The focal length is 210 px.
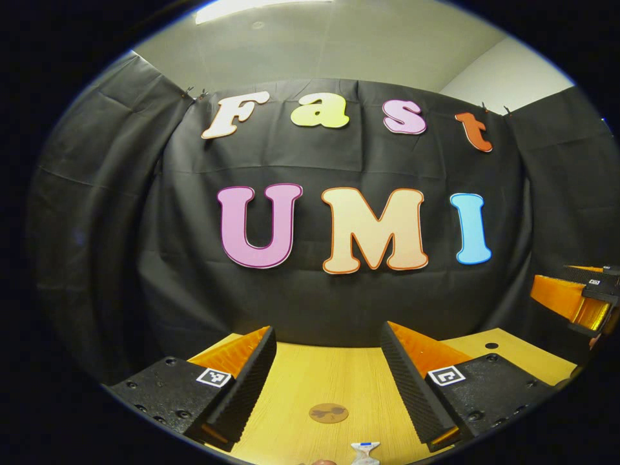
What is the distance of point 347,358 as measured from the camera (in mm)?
545

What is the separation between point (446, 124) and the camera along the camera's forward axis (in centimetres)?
61.8

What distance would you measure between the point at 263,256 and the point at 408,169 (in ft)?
1.950

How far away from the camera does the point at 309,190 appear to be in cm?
65.4

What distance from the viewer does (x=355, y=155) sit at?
2.123 feet

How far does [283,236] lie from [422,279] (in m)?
0.475

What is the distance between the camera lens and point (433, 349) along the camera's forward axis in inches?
3.44

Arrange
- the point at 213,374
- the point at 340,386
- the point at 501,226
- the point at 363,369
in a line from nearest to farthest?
the point at 213,374 < the point at 340,386 < the point at 363,369 < the point at 501,226

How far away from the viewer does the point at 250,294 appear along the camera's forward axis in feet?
2.183

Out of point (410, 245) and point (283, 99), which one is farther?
point (283, 99)

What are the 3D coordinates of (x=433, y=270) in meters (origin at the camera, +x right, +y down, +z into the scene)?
(0.400, 0.140, 0.579)

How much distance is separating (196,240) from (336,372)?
0.685 metres

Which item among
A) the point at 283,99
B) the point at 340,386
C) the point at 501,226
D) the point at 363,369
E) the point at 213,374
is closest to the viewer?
the point at 213,374

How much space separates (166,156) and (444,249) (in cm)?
119.6

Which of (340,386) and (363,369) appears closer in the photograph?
(340,386)

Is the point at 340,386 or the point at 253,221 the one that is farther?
the point at 253,221

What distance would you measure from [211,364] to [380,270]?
604 mm

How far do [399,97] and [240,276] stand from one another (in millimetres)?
1031

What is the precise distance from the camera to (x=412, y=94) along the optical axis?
642 millimetres

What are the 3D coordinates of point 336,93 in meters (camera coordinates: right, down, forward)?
(0.093, -0.660, 0.672)

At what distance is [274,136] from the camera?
2.237 feet

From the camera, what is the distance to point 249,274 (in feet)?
2.184

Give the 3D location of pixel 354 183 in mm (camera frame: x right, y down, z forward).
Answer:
(141, -181, 643)
